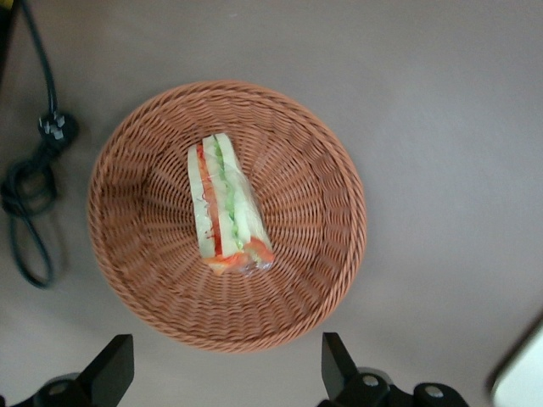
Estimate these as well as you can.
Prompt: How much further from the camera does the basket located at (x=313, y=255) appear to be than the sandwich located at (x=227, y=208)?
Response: 0.098 meters

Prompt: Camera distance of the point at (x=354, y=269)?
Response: 0.345 meters

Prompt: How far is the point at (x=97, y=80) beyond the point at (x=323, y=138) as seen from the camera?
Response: 0.050 meters

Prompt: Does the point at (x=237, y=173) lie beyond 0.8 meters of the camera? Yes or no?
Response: no

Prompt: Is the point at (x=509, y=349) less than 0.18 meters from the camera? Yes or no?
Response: no

